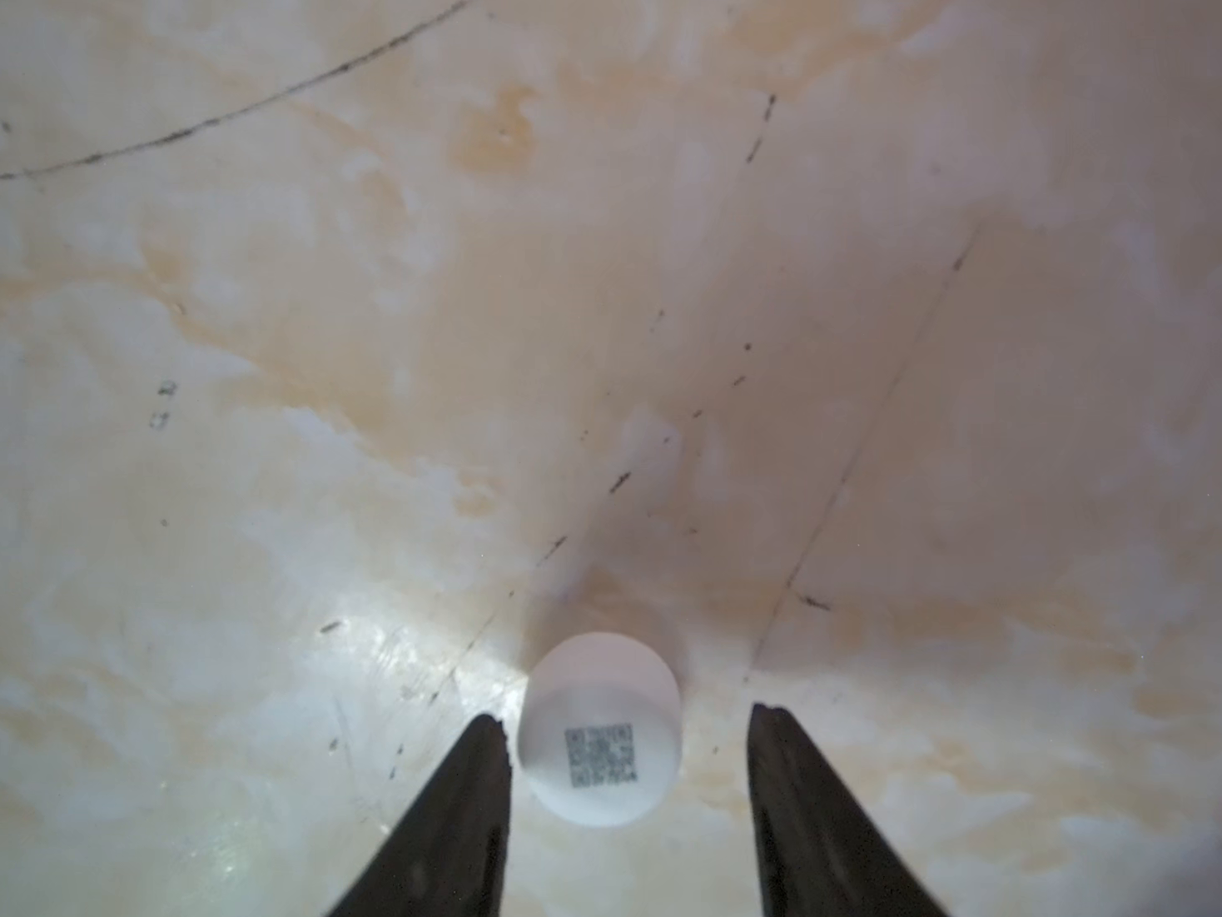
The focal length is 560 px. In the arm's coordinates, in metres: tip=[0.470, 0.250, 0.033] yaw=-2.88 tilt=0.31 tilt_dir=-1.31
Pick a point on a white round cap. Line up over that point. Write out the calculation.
White round cap: at (598, 739)
Where the gripper would land: (631, 737)
Gap right in the picture ≈ -0.005 m
Gap up in the picture ≈ -0.001 m
Picture right, in the arm's axes = (cos(yaw), sin(yaw)) = (cos(-2.88), sin(-2.88)) = (-0.966, -0.259)
Picture up, in the arm's axes = (-sin(yaw), cos(yaw)) = (0.259, -0.966)
Move = gap right · picture right + gap up · picture up = -0.005 · (-0.966, -0.259) + (-0.001) · (0.259, -0.966) = (0.005, 0.002) m
Goal = tip + move = (0.470, 0.250) + (0.005, 0.002) = (0.475, 0.252) m
Distance to move = √(0.005² + 0.002²) = 0.005 m
Lined up before the move (within 0.02 m)? 0.005 < 0.02, so yes
